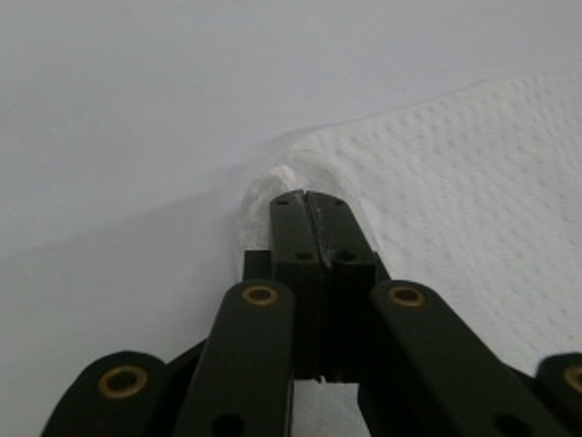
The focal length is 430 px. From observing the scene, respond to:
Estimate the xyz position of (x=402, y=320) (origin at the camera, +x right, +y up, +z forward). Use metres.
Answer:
(0.018, -0.017, 0.071)

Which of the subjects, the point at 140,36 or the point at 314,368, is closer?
the point at 314,368

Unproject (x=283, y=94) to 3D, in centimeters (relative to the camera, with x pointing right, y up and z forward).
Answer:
(-0.3, 4.7, 16.4)

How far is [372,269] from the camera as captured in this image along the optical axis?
85mm

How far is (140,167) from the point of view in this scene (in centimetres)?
13.7

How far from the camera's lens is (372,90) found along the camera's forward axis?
7.00 inches

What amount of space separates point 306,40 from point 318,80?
0.02m

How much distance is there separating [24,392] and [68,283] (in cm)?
3.0

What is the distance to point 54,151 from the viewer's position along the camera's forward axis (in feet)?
0.43

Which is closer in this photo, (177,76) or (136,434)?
(136,434)

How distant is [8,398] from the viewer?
4.12 inches

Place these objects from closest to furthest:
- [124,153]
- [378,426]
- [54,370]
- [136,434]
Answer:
[136,434] < [378,426] < [54,370] < [124,153]

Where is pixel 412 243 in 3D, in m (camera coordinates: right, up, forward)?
(0.043, -0.009, 0.157)

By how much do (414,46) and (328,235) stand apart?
136mm

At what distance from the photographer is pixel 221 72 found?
0.524 feet

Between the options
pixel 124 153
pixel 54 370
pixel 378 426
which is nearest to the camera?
pixel 378 426

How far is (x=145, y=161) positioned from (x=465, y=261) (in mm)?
118

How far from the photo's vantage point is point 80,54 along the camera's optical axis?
0.15 m

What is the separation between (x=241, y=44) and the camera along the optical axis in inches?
6.58

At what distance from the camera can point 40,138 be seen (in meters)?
0.13

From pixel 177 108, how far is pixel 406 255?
96 millimetres

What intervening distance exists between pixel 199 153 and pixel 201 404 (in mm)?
104

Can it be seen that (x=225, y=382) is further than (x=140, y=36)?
No
